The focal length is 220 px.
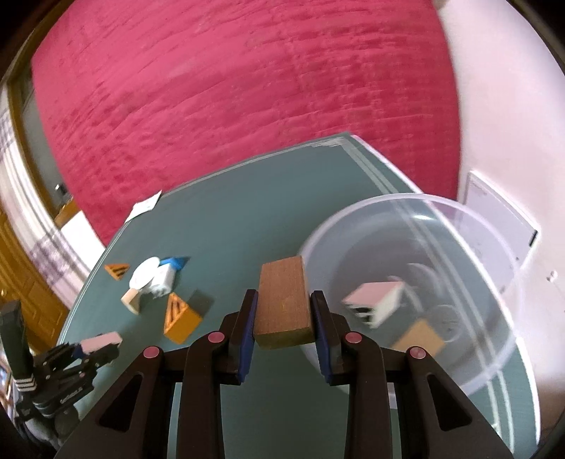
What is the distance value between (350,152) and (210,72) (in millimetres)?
466

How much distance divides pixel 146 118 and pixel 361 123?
70.3 cm

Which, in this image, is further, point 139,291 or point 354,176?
point 354,176

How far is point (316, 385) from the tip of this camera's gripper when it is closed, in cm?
8.4

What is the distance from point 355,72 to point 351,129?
188mm

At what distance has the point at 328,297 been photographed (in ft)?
0.661

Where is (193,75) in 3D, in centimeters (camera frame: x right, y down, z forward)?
(-26.8, -48.9, 47.0)

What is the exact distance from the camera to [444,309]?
148 mm

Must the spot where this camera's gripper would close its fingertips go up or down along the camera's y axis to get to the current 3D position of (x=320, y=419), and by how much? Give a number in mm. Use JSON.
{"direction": "down", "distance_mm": 98}

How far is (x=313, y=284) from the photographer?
20.2cm

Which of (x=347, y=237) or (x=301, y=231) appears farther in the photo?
(x=301, y=231)

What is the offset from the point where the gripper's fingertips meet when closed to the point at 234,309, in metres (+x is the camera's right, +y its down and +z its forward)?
(-0.055, 0.040, 0.097)

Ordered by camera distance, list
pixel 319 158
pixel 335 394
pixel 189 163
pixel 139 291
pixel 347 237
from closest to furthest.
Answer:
pixel 335 394 < pixel 347 237 < pixel 139 291 < pixel 319 158 < pixel 189 163

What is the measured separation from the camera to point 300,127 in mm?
598

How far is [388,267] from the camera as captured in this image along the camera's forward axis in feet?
0.672

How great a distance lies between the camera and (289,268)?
0.123m

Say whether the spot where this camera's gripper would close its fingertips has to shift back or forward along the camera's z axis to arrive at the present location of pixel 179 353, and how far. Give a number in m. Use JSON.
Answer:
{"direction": "back", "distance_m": 0.060}

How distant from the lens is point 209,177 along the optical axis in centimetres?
61.0

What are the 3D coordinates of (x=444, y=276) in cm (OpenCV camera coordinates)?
(16.0, 3.7, 17.1)

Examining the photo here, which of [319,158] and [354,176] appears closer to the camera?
[354,176]

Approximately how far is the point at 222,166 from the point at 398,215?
57.9 cm

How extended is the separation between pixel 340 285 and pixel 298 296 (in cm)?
11.5

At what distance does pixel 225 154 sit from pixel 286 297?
63.7 cm

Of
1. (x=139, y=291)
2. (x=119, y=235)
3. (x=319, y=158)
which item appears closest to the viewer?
(x=139, y=291)

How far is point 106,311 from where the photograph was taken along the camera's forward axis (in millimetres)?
289

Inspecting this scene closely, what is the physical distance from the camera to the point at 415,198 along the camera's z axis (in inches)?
8.82

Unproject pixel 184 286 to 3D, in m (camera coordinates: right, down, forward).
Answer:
(-0.140, 0.066, 0.279)
